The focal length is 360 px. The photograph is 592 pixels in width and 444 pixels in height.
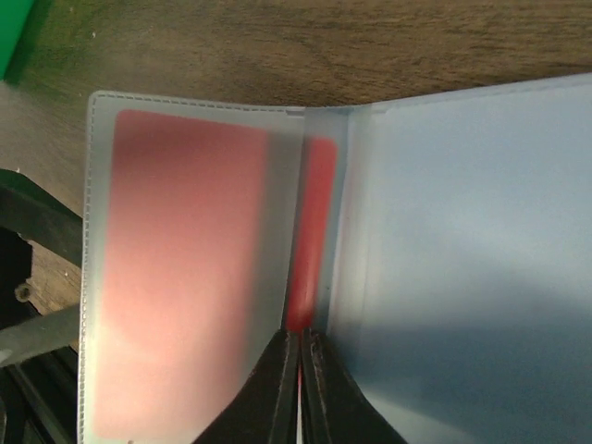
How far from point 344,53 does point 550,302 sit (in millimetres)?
76

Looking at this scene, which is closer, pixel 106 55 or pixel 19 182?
pixel 19 182

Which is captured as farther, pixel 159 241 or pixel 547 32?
pixel 159 241

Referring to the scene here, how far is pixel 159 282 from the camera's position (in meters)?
0.095

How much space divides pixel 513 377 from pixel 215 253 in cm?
7.2

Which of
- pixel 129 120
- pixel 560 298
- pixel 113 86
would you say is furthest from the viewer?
pixel 113 86

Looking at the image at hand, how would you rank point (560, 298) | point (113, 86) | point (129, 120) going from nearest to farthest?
point (560, 298)
point (129, 120)
point (113, 86)

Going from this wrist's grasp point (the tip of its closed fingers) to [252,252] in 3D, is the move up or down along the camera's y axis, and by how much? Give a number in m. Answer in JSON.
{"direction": "up", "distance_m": 0.026}

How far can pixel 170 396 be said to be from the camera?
96 mm

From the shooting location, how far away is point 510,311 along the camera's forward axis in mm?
70

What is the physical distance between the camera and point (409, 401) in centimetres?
8.1

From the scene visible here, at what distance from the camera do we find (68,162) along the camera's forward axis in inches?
7.28

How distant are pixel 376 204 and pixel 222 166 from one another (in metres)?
0.041

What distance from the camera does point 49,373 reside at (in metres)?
0.203

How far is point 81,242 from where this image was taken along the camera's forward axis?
0.096m

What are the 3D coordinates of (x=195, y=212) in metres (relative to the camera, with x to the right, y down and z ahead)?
(-0.026, -0.003, 0.095)

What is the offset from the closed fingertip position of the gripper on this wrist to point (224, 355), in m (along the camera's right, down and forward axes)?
(-0.020, 0.001, 0.001)

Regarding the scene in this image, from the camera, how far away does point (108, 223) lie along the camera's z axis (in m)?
0.093

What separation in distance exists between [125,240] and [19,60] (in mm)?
208

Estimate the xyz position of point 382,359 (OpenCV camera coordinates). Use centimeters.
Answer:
(2.1, 3.2, 8.4)

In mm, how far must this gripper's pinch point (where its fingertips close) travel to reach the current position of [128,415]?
50

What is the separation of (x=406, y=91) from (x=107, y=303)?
0.307 feet

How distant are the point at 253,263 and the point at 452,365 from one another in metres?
0.052

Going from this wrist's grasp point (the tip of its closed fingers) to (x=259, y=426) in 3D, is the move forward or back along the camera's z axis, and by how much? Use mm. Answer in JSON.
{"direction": "back", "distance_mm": 41}

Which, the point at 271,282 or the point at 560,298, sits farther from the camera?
the point at 271,282

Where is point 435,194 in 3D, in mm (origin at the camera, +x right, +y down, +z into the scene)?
(30, -6, 77)

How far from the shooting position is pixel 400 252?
8.0 centimetres
